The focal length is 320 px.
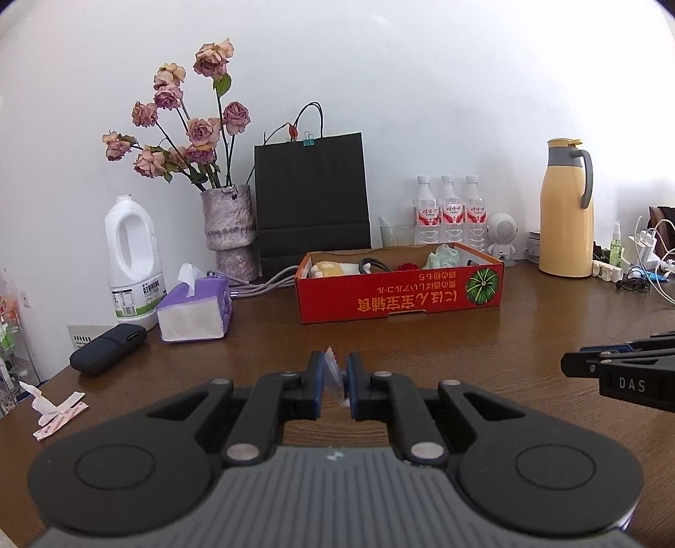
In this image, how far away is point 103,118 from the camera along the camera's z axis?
739mm

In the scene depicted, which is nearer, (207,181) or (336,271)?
(336,271)

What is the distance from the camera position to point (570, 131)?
66.4 centimetres

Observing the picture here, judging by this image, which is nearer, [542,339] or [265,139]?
[542,339]

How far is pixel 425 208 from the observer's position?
2.360 ft

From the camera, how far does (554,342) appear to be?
12.87 inches

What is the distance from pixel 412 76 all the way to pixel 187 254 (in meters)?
0.796

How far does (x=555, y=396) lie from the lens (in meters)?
0.232

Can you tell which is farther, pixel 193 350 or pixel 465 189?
pixel 465 189

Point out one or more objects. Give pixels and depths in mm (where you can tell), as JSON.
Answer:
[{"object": "black case", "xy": [108, 348], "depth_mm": 355}, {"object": "small clear plastic wrapper", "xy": [334, 382]}, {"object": "shallow red cardboard box", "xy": [401, 291], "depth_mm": 455}]

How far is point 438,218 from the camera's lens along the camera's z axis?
0.719 meters

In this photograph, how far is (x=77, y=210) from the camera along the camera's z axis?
828mm

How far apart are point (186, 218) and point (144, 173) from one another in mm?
265

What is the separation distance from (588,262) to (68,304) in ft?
5.616

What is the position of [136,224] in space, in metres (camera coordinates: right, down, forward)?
(-0.359, -0.103, 0.478)

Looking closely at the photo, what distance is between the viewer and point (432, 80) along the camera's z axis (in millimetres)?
675

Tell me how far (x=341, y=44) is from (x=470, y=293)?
71.0cm

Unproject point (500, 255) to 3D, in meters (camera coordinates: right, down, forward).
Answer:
(0.417, -0.068, 0.727)
